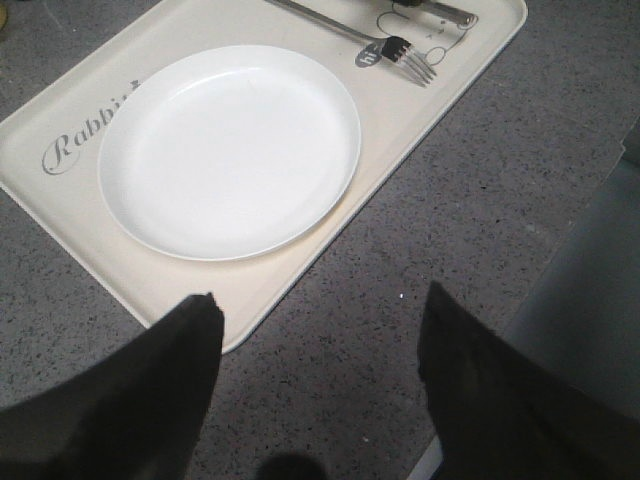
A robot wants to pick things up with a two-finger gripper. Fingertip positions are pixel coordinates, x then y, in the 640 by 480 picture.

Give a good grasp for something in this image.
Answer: [[375, 43], [416, 67]]

